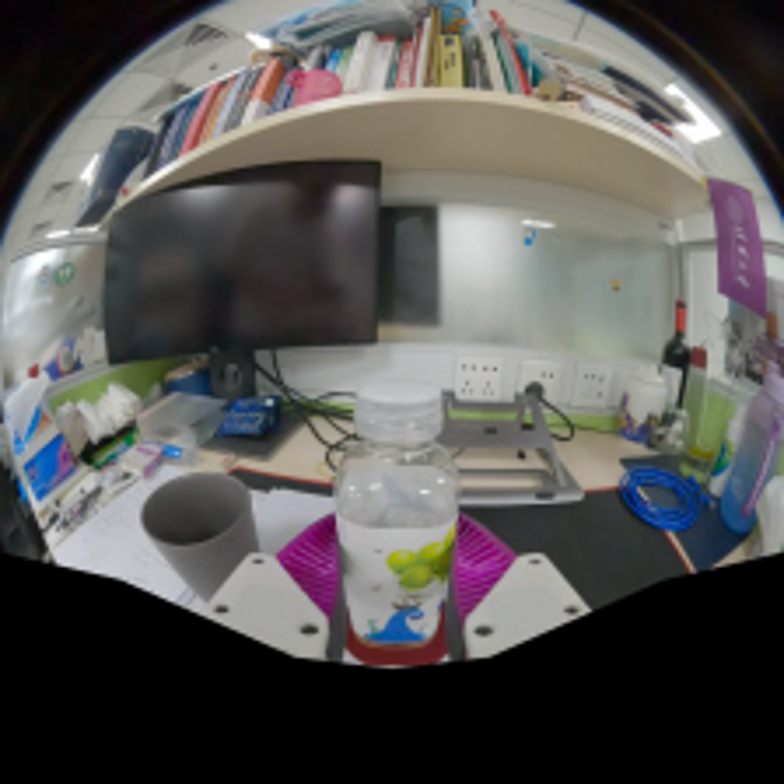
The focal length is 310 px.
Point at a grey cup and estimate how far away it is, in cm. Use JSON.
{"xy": [201, 530], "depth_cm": 19.1}
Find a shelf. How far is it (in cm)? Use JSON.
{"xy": [386, 134], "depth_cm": 30.9}
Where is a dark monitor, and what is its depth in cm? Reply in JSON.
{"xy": [246, 260], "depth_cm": 41.6}
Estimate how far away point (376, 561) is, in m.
0.11
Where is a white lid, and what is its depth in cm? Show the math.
Position in the image: (400, 418)
Edges: (355, 414), (442, 414)
Size in the image = 442 - 355 = 87 px
True size ≈ 3.1 cm
Depth = focal length × true size / size in the image = 310 × 3.1 / 87 = 11.0 cm
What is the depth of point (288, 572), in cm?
8.5
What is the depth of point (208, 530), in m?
0.20
